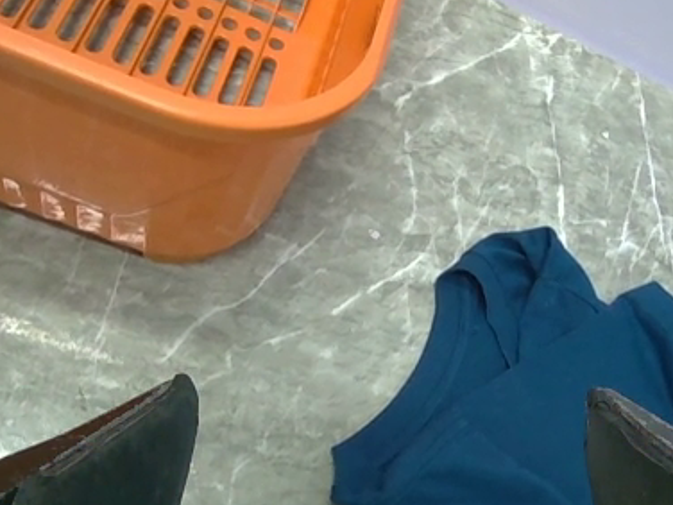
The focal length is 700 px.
range to the blue cloth at x=468, y=479 (cm)	39.4
the orange basket at x=126, y=52 lateral displacement (cm)	left by 17.5
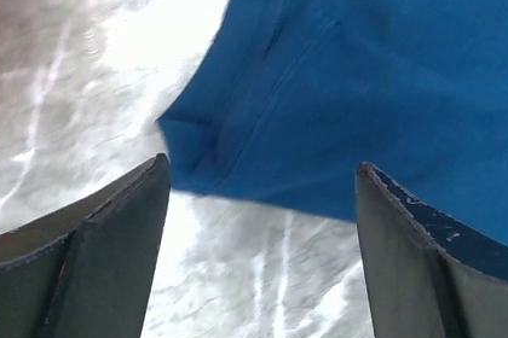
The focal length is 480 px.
range to the blue cloth at x=446, y=16 (cm)	21.3
the blue cloth at x=446, y=16 lateral displacement (cm)	right by 8.0
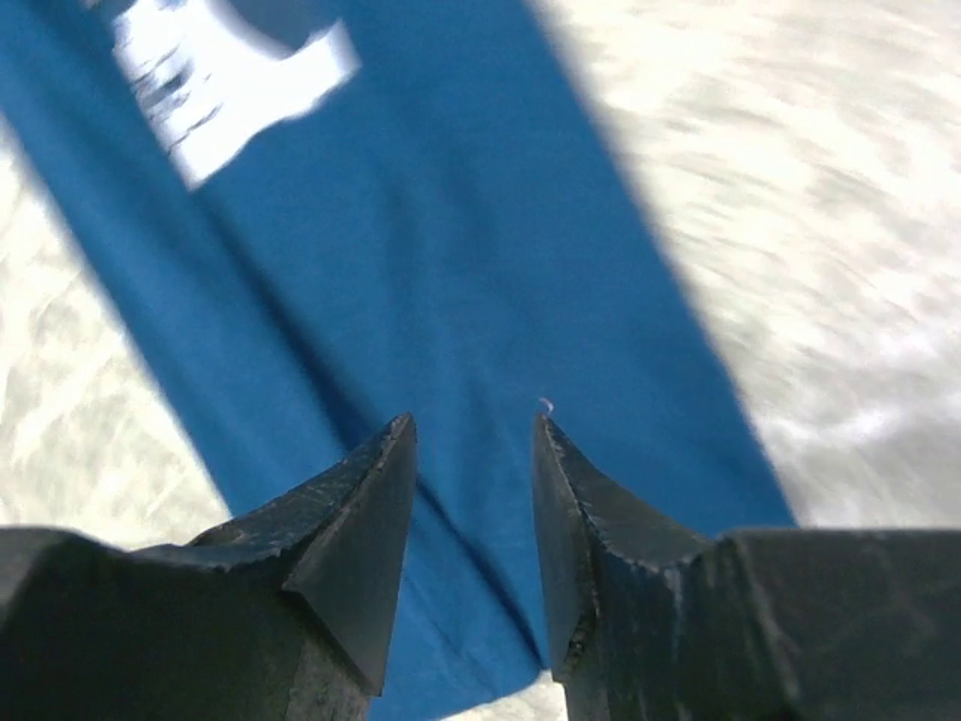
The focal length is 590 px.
range to the white label at x=212, y=81 (cm)	25.3
the white label at x=212, y=81 lateral displacement (cm)	left by 11.8
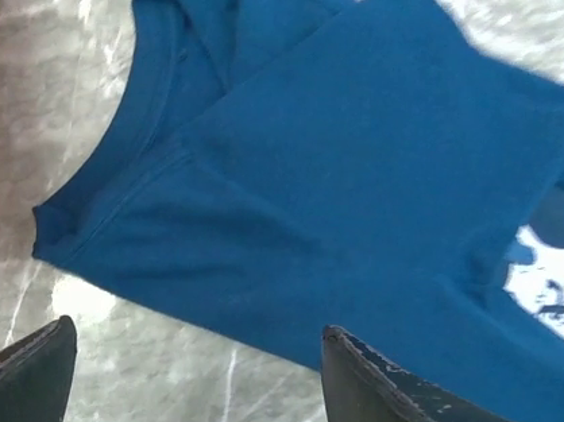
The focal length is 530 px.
range to the blue cloth at x=315, y=161 (cm)	31.1
the blue cloth at x=315, y=161 lateral displacement (cm)	right by 6.1
